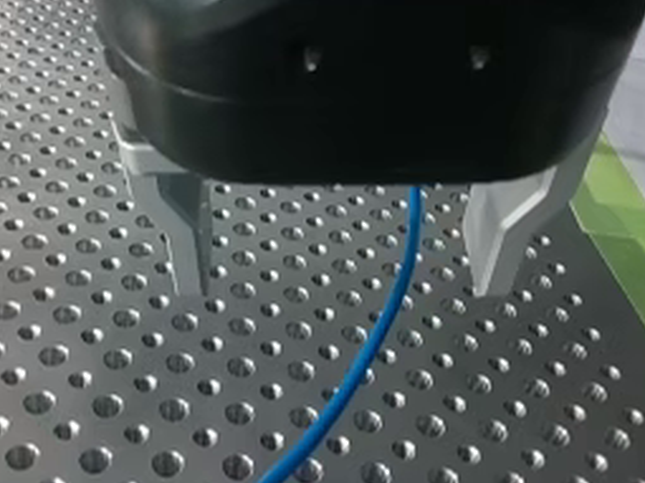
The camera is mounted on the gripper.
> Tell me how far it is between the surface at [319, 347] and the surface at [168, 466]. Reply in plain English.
Straight-line distance, the surface at [319, 347] to the surface at [168, 466]: 3 inches.
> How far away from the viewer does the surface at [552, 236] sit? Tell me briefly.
The scene depth at the surface at [552, 236] is 14 inches.
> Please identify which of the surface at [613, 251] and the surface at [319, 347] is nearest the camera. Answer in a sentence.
Of the two, the surface at [613, 251] and the surface at [319, 347], the one nearest the camera is the surface at [319, 347].
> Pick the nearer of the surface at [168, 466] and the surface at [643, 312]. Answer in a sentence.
Between the surface at [643, 312] and the surface at [168, 466], the nearer to the camera turns out to be the surface at [168, 466].
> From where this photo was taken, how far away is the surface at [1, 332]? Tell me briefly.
The surface at [1, 332] sits 10 inches from the camera.
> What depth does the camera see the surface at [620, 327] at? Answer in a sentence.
From the lens, the surface at [620, 327] is about 12 inches away.
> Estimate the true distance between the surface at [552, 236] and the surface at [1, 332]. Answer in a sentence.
Measured point to point, the surface at [552, 236] and the surface at [1, 332] are 9 inches apart.
